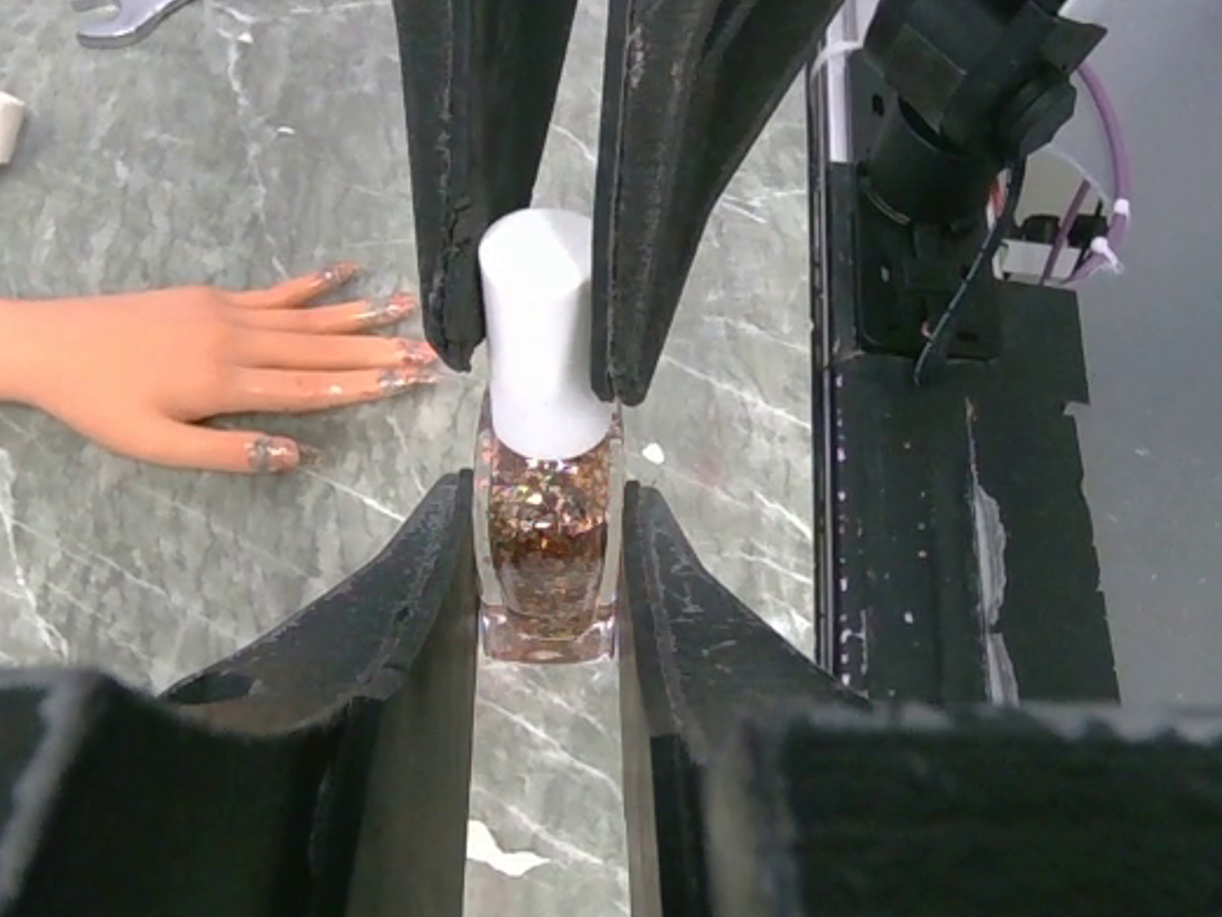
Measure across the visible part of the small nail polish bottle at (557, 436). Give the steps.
Physical size: about 1.9 cm
Opposite edges: (479, 436), (620, 436)
Apparent size = 620 - 479 = 141 px
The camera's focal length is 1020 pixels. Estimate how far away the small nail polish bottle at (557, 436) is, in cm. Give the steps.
Distance = focal length * physical size / apparent size = 1020 * 1.9 / 141 = 13.7 cm
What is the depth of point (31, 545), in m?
0.42
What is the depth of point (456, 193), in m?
0.11
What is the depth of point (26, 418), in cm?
44.7
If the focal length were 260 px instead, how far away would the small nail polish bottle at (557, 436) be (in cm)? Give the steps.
Distance = focal length * physical size / apparent size = 260 * 1.9 / 141 = 3.5 cm
